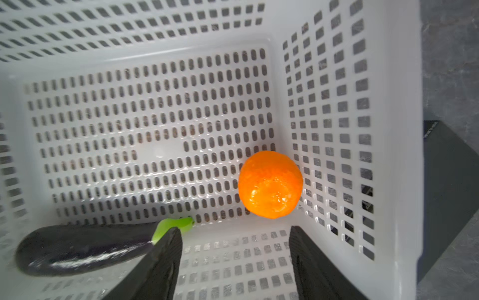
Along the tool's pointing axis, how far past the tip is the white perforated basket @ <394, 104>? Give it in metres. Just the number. 0.030
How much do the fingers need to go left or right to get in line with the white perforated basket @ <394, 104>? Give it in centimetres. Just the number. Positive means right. 9.0
